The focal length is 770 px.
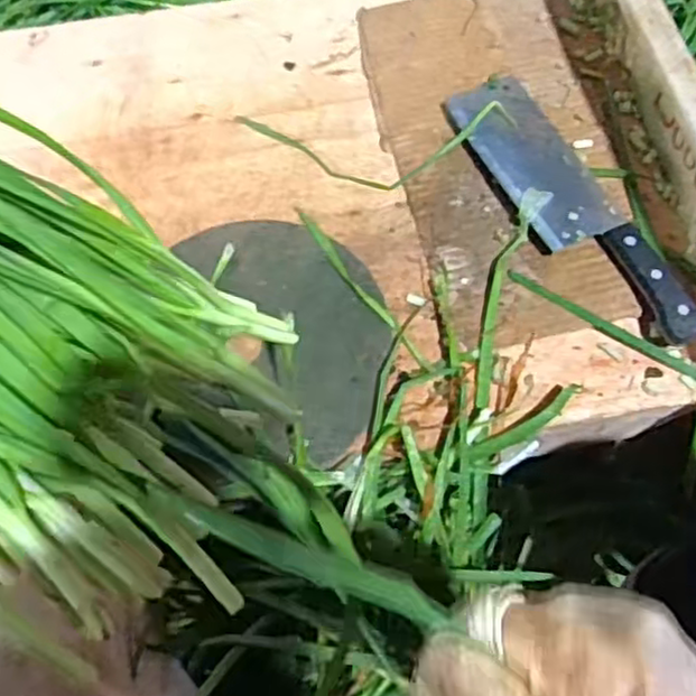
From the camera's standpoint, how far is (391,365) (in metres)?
0.549

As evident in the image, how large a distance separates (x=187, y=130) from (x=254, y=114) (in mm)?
58

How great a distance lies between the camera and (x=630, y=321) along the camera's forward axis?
0.543m

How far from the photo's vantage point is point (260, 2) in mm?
693

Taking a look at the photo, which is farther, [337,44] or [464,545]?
[337,44]

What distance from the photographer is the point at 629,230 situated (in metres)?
0.546

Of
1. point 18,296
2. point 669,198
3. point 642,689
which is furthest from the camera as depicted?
point 669,198

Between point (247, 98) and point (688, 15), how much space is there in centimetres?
38.5

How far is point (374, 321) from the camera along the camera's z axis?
22.14 inches

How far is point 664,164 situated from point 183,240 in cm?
38.4

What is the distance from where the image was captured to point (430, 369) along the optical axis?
541 millimetres

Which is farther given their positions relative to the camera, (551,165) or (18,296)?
(551,165)

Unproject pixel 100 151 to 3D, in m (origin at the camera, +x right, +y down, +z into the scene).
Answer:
(-0.205, -0.165, 0.643)

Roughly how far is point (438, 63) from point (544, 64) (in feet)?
0.299

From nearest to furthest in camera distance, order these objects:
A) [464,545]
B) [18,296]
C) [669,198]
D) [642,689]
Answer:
[642,689]
[18,296]
[464,545]
[669,198]

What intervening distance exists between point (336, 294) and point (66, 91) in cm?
31.8

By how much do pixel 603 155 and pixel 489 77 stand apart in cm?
12.1

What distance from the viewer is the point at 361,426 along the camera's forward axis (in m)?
0.542

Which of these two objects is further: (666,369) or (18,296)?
(666,369)

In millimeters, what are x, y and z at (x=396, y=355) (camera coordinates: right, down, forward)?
(35, 4, 553)

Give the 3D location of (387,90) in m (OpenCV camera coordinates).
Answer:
(0.034, -0.222, 0.638)

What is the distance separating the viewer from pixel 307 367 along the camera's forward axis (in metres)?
0.556

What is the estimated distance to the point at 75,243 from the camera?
298 millimetres
